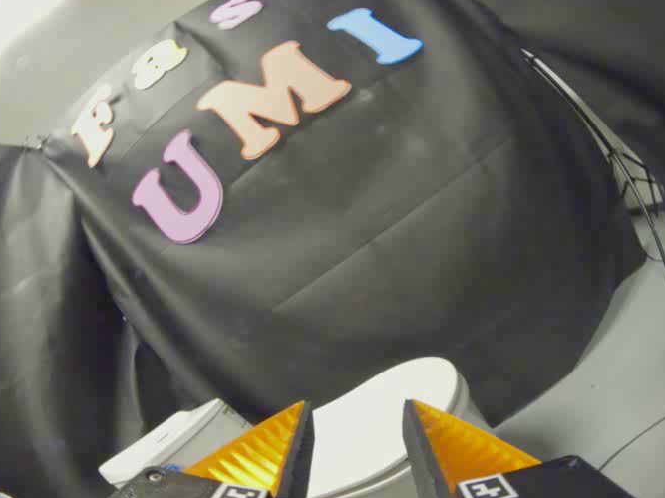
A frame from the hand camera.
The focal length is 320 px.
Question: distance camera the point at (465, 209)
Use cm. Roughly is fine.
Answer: Looks like 68 cm.

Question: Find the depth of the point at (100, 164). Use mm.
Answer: 936 mm or so.

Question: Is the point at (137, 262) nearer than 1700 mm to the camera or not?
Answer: yes

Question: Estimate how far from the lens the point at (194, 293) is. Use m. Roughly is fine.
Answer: Around 0.83 m.

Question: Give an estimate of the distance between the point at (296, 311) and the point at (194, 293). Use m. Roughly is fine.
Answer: Roughly 0.30 m in a straight line.

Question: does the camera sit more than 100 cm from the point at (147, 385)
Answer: no

